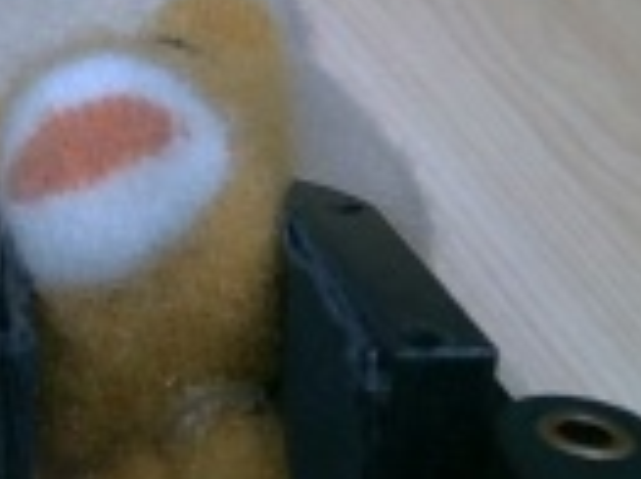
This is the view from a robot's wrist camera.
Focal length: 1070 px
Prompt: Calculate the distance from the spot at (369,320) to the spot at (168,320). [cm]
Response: 1.8 centimetres.

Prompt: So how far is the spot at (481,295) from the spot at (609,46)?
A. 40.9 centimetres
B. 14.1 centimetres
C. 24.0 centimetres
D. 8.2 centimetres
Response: D.

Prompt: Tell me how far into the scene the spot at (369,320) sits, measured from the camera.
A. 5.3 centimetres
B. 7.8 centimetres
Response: B.

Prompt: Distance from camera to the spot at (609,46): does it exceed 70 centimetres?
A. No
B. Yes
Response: A.

